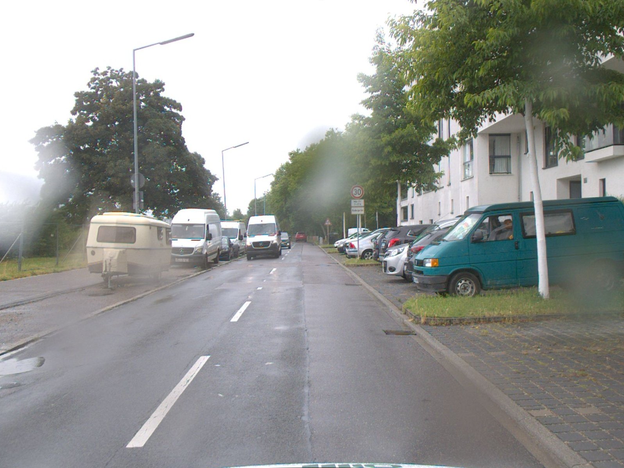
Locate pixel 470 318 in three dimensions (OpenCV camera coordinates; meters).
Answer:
(2.59, 1.31, 10.26)

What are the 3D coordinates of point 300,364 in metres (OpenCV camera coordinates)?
(-0.13, 1.41, 7.19)

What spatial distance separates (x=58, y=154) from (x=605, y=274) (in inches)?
2211

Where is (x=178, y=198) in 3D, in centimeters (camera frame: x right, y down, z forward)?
(-1362, -343, 6418)

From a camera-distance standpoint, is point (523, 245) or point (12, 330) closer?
point (12, 330)

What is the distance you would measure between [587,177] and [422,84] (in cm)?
1922

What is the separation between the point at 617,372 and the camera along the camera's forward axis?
6423mm

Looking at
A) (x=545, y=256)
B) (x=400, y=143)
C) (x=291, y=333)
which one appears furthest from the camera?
(x=400, y=143)

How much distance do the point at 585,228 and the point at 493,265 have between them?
2068 mm

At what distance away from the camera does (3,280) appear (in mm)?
20590

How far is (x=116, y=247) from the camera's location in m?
19.1

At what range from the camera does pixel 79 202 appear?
206 ft

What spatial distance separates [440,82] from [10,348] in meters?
8.20

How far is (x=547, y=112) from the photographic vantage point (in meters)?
9.46

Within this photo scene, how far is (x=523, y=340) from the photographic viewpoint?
8343 millimetres

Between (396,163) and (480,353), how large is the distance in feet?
70.5

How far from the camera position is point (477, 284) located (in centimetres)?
1286

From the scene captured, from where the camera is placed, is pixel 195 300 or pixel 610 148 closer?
pixel 195 300

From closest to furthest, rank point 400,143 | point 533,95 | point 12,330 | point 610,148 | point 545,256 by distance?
point 533,95, point 12,330, point 545,256, point 610,148, point 400,143

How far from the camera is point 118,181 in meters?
58.8

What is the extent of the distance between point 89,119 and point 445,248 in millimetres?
59492

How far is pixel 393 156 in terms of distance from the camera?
26683mm

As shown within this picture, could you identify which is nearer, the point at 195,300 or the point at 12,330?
the point at 12,330
